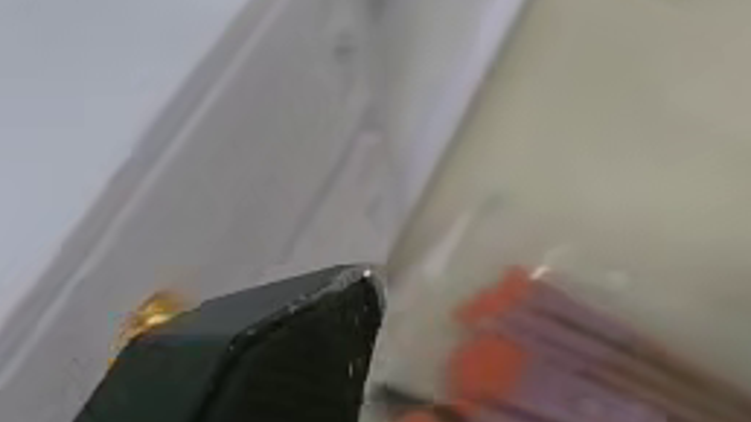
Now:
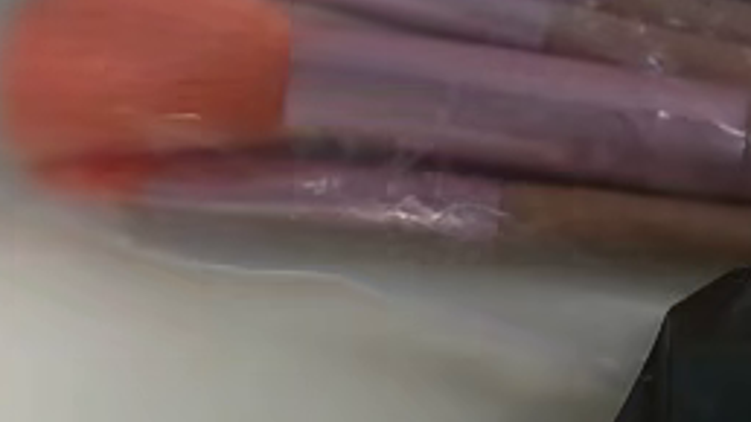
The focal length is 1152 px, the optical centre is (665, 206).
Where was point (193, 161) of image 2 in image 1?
out of view
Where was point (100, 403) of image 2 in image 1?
out of view
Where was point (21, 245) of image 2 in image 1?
out of view
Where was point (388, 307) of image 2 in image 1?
out of view
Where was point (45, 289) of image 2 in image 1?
out of view
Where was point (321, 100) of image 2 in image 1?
out of view
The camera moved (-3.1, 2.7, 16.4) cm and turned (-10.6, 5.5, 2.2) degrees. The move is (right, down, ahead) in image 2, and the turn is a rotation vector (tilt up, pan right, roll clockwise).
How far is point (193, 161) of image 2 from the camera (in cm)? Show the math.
Same point in image 1: out of view, so can't triangulate
Depth ≈ 9.4 cm
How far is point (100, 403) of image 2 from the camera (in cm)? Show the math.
Same point in image 1: out of view, so can't triangulate
Depth ≈ 8.9 cm
